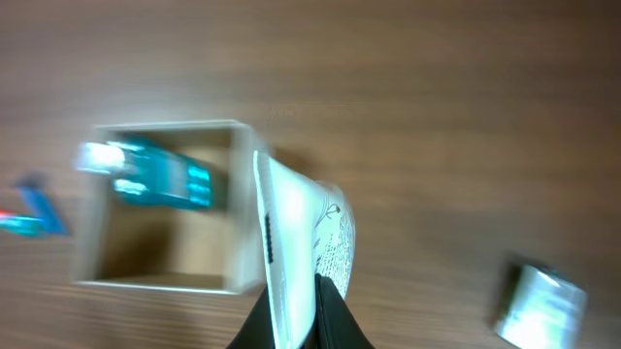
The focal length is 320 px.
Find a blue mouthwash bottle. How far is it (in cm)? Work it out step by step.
Pixel: (160, 178)
Opposite edges: (143, 204), (148, 140)
Apparent size = √((148 − 143)² + (204 − 140)²) = 64 px
Actual size ≈ 7.3 cm
Depth = focal length × actual size / apparent size = 320 × 7.3 / 64 = 36.5 cm
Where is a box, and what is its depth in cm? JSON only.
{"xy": [169, 248], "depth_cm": 45.0}
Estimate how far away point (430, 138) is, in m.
0.42
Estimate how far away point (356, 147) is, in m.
0.43
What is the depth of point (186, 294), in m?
0.43
